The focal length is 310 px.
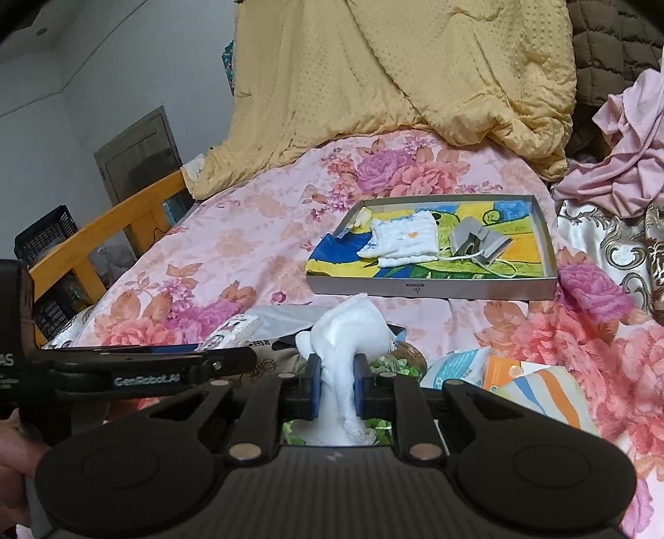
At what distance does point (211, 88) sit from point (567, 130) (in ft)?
4.792

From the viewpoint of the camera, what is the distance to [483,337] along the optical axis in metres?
0.311

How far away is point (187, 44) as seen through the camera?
103.7 cm

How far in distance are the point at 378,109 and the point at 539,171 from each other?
430 mm

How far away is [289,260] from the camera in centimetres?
52.8

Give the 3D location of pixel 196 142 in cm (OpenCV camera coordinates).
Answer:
(-74.3, -77.0, 138.4)

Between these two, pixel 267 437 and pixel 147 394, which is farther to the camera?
pixel 147 394

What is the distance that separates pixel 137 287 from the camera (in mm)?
422

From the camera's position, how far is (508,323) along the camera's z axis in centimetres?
31.4

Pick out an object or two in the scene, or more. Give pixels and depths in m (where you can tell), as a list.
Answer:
- jar [406,356]: 0.284 m
- folded white cloth [404,240]: 0.470 m
- bunched white gauze cloth [346,332]
- shallow grey box [431,287]: 0.382 m
- wooden rail [116,224]: 0.571 m
- grey pouch [477,242]: 0.395 m

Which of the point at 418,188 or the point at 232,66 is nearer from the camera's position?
the point at 418,188

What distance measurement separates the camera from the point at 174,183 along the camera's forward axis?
74.0 centimetres

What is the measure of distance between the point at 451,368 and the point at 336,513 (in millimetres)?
233

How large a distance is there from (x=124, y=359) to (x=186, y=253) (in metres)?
0.419

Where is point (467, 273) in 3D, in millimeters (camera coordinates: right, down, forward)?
(185, -19, 406)

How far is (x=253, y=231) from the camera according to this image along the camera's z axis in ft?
1.962

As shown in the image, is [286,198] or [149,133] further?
[149,133]

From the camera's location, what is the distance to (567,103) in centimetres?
43.2
